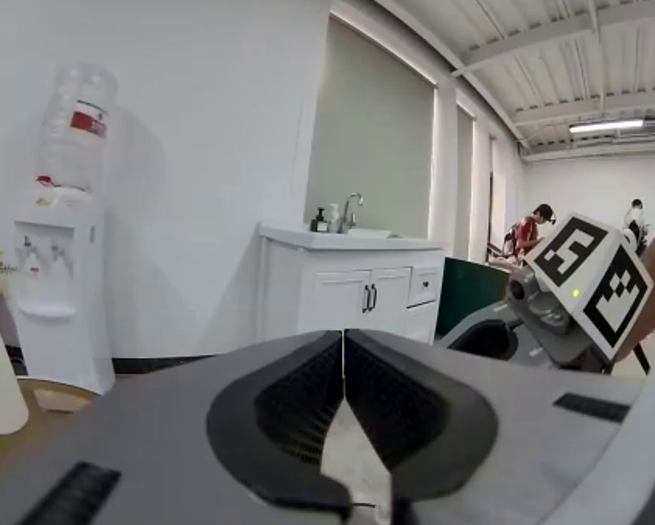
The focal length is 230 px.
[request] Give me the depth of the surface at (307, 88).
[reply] 3.9 ft
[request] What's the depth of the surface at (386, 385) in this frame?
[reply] 0.3 ft
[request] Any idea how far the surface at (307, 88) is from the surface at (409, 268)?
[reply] 4.1 ft
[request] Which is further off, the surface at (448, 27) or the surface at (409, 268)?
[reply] the surface at (448, 27)
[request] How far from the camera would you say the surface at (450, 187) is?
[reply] 7.0 ft
